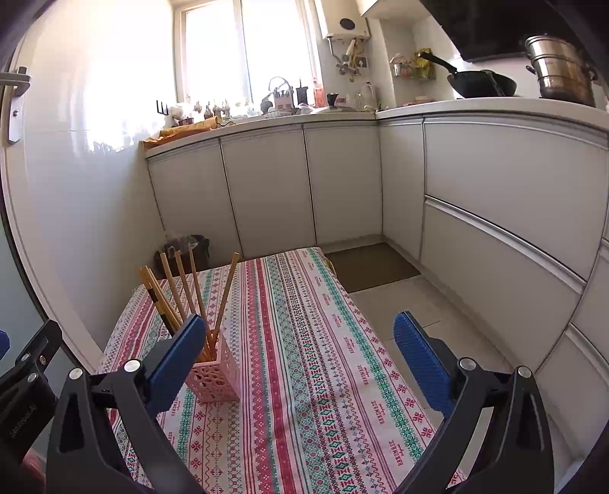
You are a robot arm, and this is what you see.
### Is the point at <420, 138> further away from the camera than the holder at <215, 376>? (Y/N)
Y

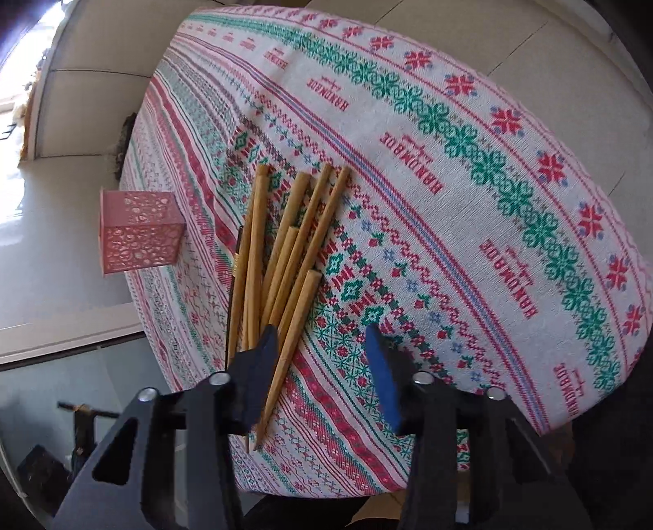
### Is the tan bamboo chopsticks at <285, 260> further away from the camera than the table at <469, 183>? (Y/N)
Y

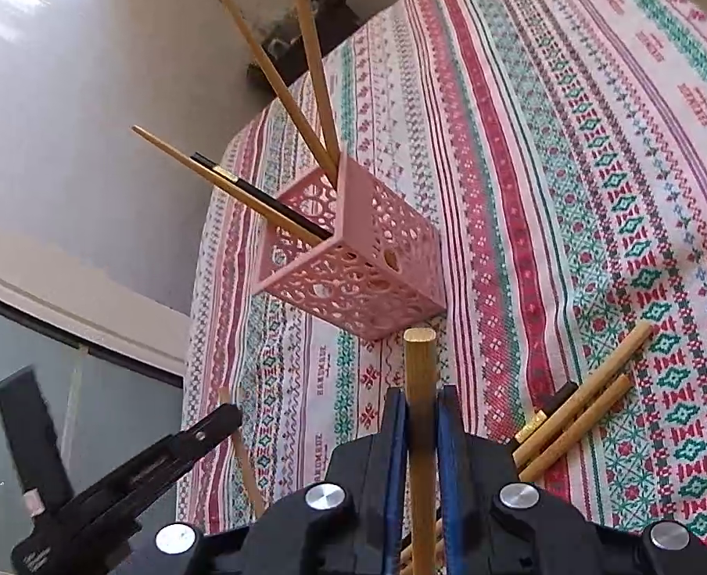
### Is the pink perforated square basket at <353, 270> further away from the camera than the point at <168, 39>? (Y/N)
N

